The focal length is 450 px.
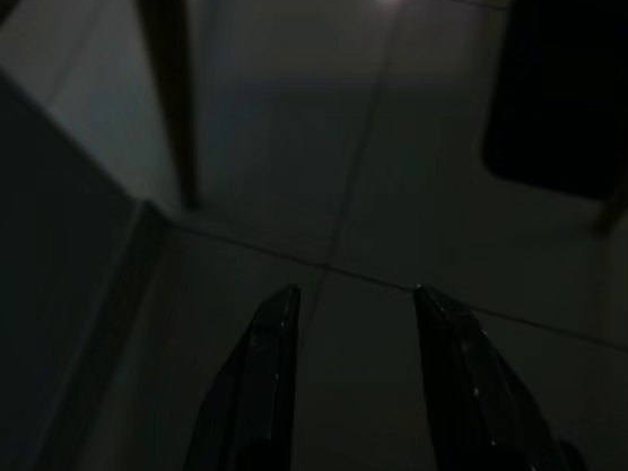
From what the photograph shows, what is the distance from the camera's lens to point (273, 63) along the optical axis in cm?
86.8

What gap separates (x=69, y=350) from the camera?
23.39 inches

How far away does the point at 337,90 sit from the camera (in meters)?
0.845

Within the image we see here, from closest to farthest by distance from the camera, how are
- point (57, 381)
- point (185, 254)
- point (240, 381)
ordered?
point (240, 381), point (57, 381), point (185, 254)

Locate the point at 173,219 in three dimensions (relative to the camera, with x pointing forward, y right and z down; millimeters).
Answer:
(788, -243, -27)

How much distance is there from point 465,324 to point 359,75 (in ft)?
2.732

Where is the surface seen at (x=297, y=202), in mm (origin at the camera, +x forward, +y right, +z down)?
(785, -28, -56)

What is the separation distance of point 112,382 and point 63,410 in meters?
0.092

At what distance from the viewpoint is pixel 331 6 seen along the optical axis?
0.901 meters

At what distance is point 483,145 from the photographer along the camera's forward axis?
0.803m

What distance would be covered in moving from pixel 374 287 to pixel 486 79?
45.0 centimetres

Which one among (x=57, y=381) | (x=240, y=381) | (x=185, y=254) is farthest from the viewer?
(x=185, y=254)

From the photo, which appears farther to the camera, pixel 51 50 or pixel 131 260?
pixel 51 50

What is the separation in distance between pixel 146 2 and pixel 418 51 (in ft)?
1.898

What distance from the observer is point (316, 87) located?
0.850 m

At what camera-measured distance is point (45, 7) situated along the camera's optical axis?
929mm

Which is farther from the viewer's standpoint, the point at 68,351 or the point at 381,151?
the point at 381,151

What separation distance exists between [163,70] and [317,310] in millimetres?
407

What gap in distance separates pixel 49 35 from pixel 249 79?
16.35 inches

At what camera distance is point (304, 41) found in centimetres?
88.0

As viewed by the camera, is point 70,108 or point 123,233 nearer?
point 123,233

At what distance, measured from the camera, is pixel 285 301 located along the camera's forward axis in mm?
101

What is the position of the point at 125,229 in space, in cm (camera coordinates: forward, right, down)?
(66.7, -27.5, -0.8)
